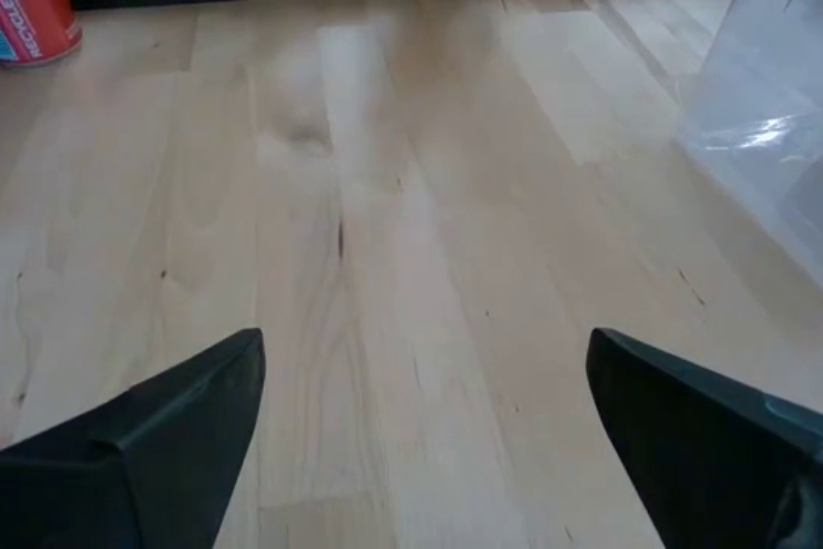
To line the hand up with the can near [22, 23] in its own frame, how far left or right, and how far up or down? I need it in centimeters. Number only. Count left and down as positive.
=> (25, -10)
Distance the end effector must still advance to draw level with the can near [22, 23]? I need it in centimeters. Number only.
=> 27
